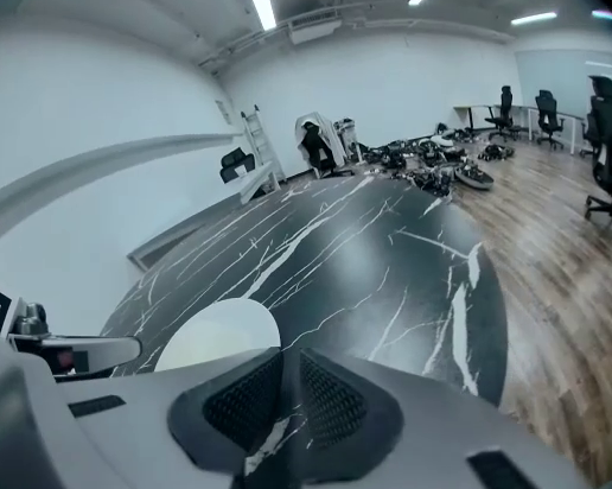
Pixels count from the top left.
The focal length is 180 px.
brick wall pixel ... not in this picture
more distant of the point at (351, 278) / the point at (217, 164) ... the point at (217, 164)
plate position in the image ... (216, 332)
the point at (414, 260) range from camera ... 169 millimeters
